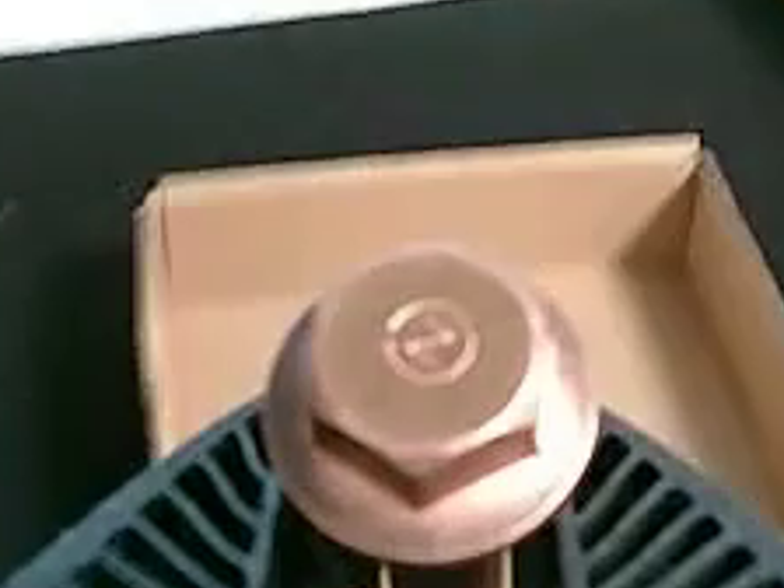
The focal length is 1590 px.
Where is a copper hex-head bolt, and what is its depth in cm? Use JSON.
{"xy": [432, 414], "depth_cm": 10.0}
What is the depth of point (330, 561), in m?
0.11
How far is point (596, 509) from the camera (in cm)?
10.5
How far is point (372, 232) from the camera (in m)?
0.43
